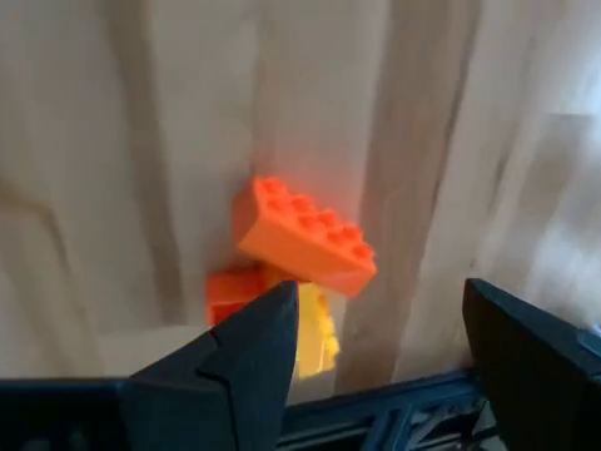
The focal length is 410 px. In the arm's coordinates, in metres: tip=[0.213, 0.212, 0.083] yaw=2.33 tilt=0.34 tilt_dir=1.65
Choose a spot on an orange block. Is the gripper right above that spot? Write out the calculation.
Orange block: pixel (296, 236)
Where the gripper would land: (316, 162)
Gap right in the image: about -0.016 m
Gap up in the image: about -0.015 m
Image right, in the arm's axes = (cos(yaw), sin(yaw)) = (cos(2.33), sin(2.33)) = (-0.688, 0.725)
Image up, in the arm's axes = (-sin(yaw), cos(yaw)) = (-0.725, -0.688)
Move = gap right * image right + gap up * image up = -0.016 * (-0.688, 0.725) + (-0.015) * (-0.725, -0.688) = (0.022, -0.001) m
Target = tip + move = (0.213, 0.212) + (0.022, -0.001) = (0.235, 0.211) m
Distance to move = sqrt(0.022^2 + (-0.001)^2) = 0.022 m
Lined up (within 0.02 m)? 0.022 >= 0.02, so no
